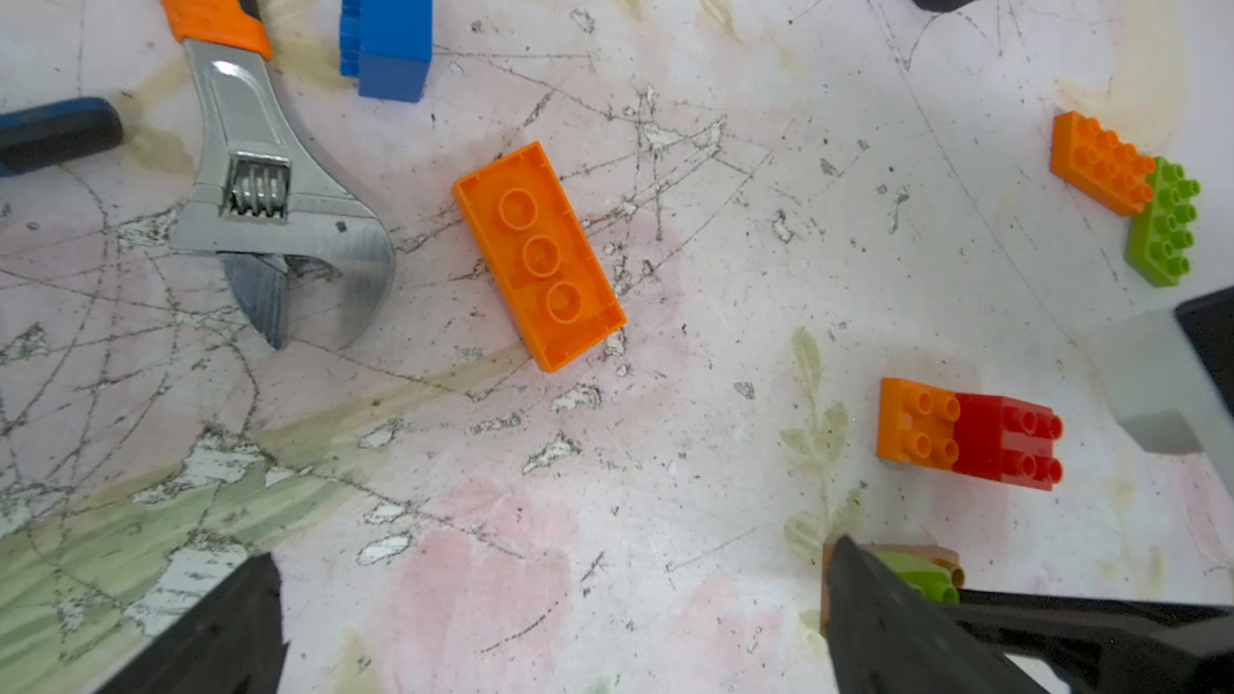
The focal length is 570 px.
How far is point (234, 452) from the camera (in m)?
0.157
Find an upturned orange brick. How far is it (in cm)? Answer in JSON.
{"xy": [540, 257], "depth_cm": 18.3}
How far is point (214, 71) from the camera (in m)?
0.156
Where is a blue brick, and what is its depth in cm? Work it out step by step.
Pixel: (385, 18)
Endpoints: (341, 19), (432, 20)
Apparent size = sqrt((432 - 341)**2 + (20 - 19)**2) = 91 px
True size ~ 2.4 cm
Distance from the camera = focal length * true size / apparent size = 570 * 2.4 / 91 = 15.0 cm
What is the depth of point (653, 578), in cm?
19.6
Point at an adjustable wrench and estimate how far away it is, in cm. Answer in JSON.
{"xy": [286, 231], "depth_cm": 15.5}
